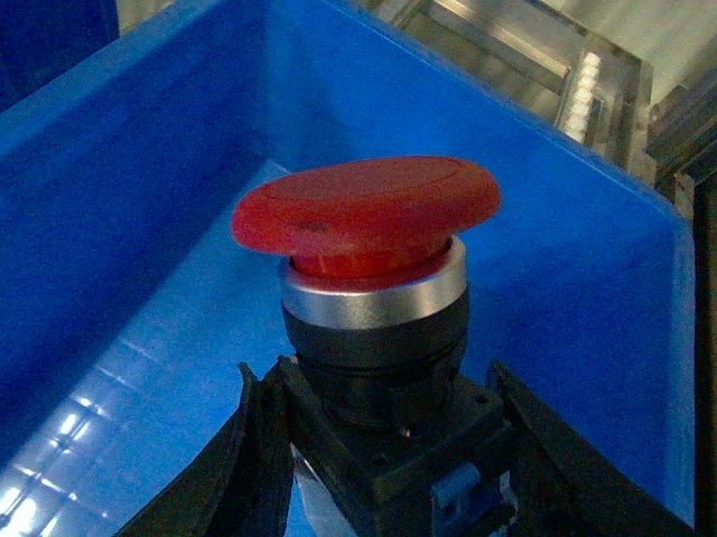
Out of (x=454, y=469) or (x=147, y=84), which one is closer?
(x=454, y=469)

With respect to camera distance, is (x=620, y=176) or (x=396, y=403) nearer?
(x=396, y=403)

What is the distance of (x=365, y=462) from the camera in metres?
0.071

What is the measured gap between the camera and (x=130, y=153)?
237 millimetres

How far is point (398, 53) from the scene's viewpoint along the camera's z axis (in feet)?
0.951

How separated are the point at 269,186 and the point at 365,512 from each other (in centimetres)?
5.8

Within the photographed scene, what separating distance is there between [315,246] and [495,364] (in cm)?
5.6

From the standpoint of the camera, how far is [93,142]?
206mm

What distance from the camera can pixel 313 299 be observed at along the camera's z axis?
0.238ft

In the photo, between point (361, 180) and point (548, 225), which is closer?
point (361, 180)

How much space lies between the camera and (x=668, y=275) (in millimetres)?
285

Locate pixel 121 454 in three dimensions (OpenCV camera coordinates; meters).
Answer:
(-0.142, 0.108, 0.264)

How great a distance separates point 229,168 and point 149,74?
14.7cm

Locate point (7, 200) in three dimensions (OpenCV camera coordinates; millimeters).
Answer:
(-141, -30, 177)

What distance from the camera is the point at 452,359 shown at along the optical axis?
80mm

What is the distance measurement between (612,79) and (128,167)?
86.5 cm

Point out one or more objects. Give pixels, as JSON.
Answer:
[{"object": "box", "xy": [124, 214]}]

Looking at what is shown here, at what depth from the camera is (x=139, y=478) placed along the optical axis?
0.261 metres
